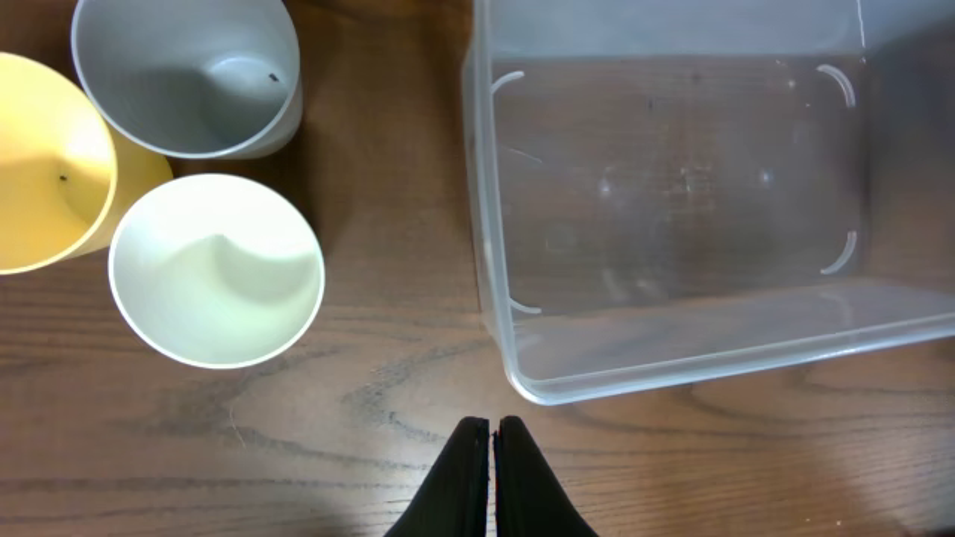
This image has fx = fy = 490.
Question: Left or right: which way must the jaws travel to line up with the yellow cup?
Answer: Left.

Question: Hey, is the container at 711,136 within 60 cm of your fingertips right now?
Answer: Yep.

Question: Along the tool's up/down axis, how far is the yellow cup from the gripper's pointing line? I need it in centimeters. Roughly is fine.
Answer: Up: 1 cm.

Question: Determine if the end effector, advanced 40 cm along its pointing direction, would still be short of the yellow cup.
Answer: Nope.

